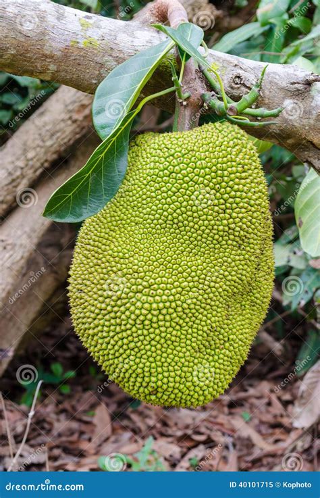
Q: For a two-finger grasp, how wide is the jackfruit located at (177,266)?
A: Looks like 25.6 cm.
Q: Determine the length of the jackfruit located at (177,266).
A: I make the jackfruit located at (177,266) about 36.5 cm.
Q: how long the green leaf located at (93,178) is?
A: I'd guess 16.9 cm.
Q: Give me the depth of the jackfruit located at (177,266).
A: Approximately 99.6 cm.
Q: Give the depth of the sunlit leaf located at (125,87) relative to the camera.
A: The depth is 101.3 cm.
